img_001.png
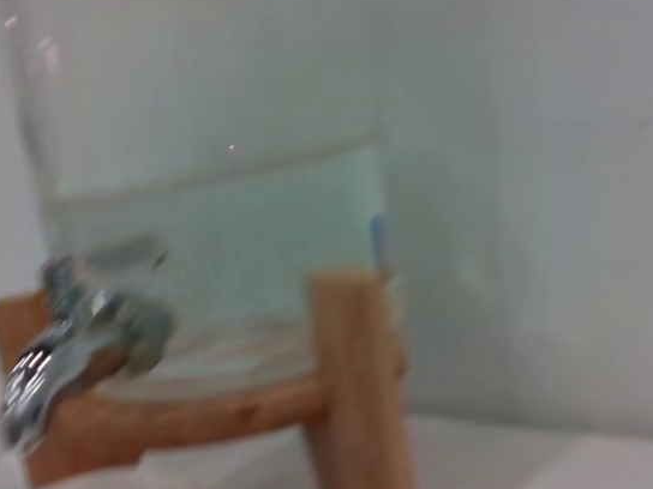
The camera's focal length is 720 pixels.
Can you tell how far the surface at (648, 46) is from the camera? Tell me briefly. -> 34.5 centimetres from the camera.
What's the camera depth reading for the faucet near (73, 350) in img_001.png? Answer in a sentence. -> I'd say 24.7 centimetres.
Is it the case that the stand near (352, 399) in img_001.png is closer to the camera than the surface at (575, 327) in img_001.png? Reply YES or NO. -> YES
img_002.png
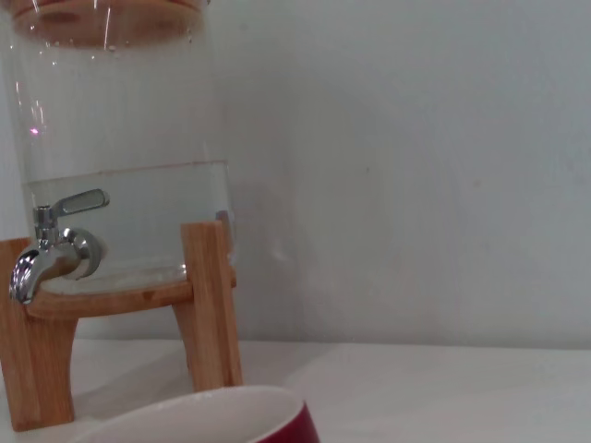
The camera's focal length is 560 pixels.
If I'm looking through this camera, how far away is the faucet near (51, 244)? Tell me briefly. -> Around 34.6 centimetres.
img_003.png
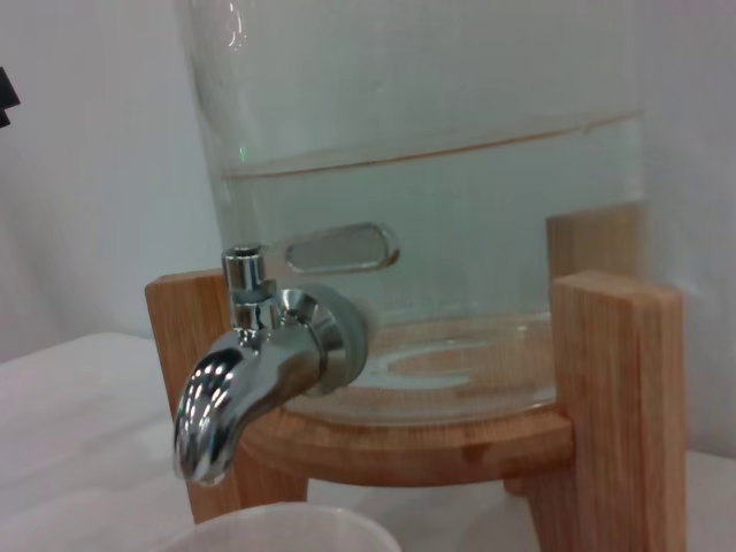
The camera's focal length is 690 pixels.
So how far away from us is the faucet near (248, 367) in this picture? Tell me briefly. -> Depth: 18.1 centimetres.
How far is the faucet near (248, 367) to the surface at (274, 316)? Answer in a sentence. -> My estimate is 1.6 centimetres.
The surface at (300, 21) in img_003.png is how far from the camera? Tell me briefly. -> About 19.6 centimetres.
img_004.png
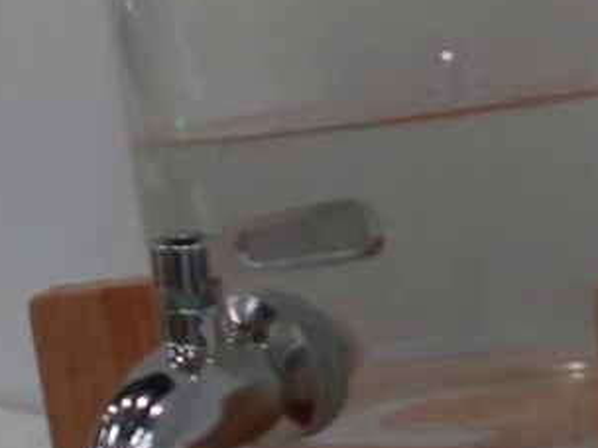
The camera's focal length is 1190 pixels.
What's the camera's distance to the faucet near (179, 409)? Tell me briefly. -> 23.0 centimetres, roughly.
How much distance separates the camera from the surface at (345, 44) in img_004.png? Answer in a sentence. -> It's roughly 24.8 centimetres from the lens.
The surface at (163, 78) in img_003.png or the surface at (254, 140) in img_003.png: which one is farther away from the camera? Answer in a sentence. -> My answer is the surface at (163, 78) in img_003.png.
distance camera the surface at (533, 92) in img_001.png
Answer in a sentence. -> The camera is 37.8 centimetres from the surface at (533, 92) in img_001.png.
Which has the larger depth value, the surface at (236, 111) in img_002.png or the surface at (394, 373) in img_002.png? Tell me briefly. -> The surface at (236, 111) in img_002.png, I'd say.
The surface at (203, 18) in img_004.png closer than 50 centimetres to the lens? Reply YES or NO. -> YES
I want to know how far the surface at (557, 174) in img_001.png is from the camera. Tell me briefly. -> 38.4 centimetres from the camera.
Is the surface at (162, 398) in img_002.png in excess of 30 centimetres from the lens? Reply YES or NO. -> YES
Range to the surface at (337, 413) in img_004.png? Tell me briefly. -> Looks like 25.5 centimetres.
